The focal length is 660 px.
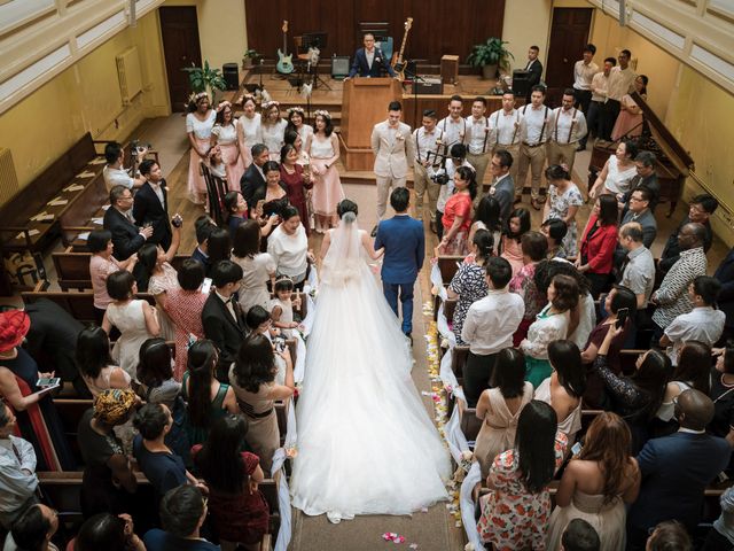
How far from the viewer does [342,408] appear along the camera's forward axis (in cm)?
491

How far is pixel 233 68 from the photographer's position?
11.4 metres

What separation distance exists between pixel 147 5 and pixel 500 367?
7.75m

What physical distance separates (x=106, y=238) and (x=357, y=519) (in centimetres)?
272

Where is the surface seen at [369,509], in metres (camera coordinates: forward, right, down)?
(4.37, 0.02, 1.54)

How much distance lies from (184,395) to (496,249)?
12.6 feet

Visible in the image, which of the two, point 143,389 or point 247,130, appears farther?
point 247,130

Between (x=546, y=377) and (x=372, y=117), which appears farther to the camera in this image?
(x=372, y=117)

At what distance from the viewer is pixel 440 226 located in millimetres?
7637

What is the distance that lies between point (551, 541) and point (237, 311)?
8.48 feet

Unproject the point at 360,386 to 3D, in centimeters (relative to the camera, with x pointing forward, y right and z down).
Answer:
(505, -5, 84)

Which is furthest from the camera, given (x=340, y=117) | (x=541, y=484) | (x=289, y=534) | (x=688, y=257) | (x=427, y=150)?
(x=340, y=117)

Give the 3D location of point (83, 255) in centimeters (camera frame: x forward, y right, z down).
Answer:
(605, -260, -18)

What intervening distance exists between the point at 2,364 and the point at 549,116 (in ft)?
21.8

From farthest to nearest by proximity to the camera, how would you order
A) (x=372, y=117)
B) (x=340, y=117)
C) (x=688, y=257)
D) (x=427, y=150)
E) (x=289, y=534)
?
1. (x=340, y=117)
2. (x=372, y=117)
3. (x=427, y=150)
4. (x=688, y=257)
5. (x=289, y=534)

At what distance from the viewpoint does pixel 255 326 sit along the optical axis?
14.4ft

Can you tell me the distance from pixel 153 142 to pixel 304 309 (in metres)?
6.85

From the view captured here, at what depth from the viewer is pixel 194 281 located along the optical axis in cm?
445

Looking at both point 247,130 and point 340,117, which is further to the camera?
point 340,117

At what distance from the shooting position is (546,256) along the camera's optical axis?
539 cm

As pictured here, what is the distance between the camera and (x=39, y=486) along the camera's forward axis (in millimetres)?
3746

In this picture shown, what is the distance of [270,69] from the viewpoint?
12.4m

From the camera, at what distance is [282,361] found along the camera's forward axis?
436cm
